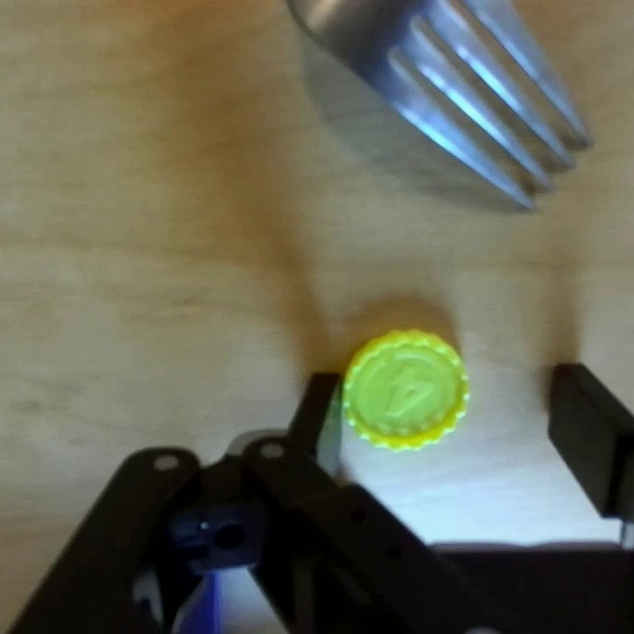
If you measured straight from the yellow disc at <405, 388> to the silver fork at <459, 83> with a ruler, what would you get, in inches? 2.8 in
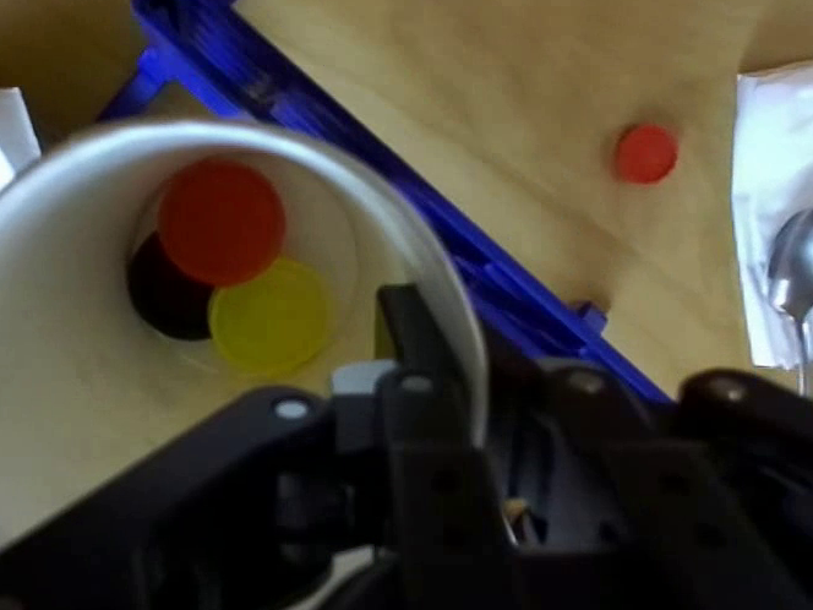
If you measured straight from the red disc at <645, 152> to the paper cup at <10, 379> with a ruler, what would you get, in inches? 15.6 in
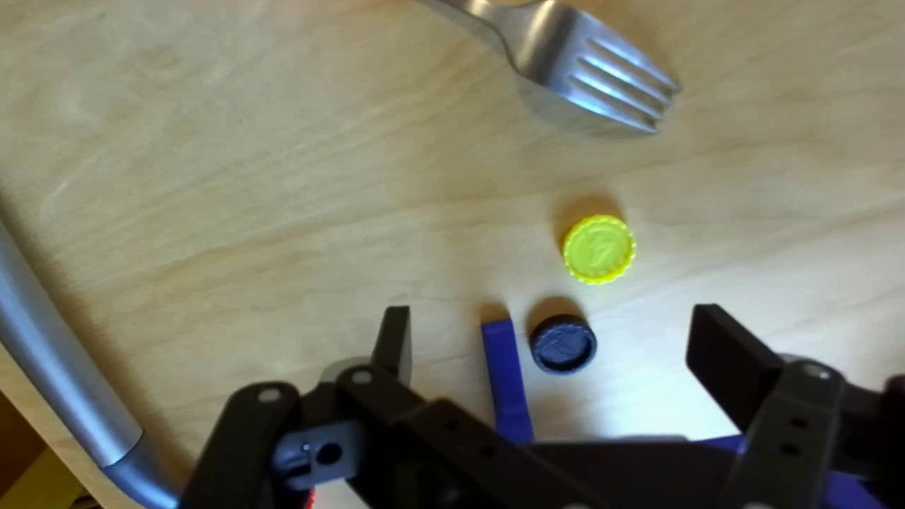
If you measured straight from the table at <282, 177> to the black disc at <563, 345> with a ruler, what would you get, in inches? 5.8 in
